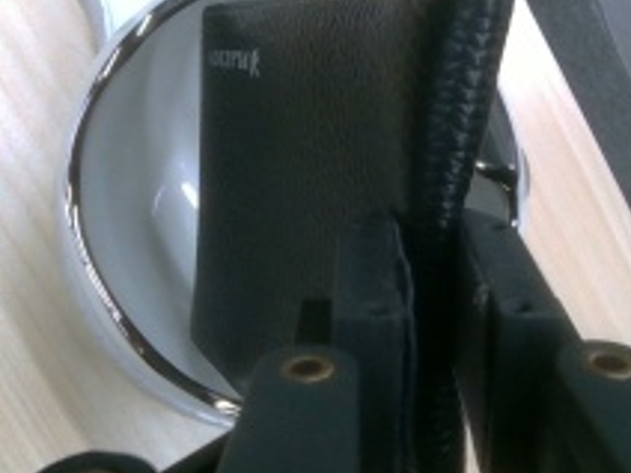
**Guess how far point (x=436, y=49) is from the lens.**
9 cm

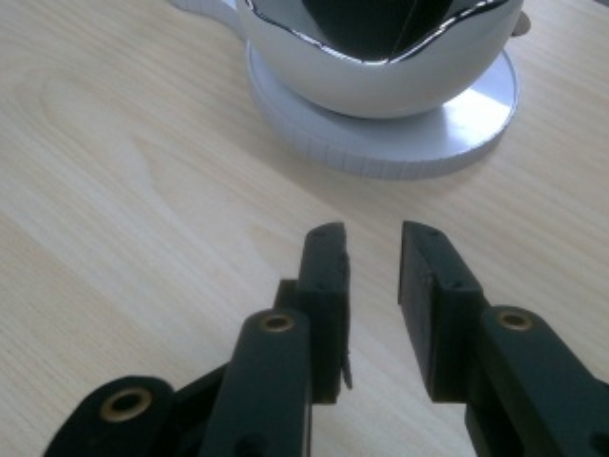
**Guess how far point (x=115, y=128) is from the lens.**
23 cm

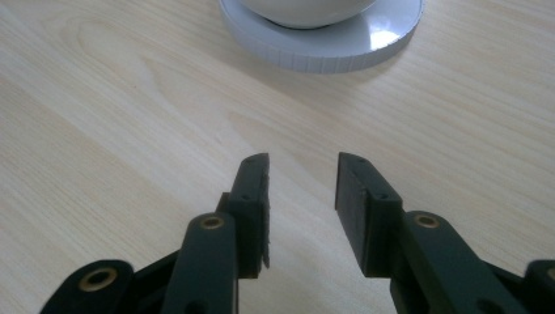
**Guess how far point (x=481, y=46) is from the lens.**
22 cm

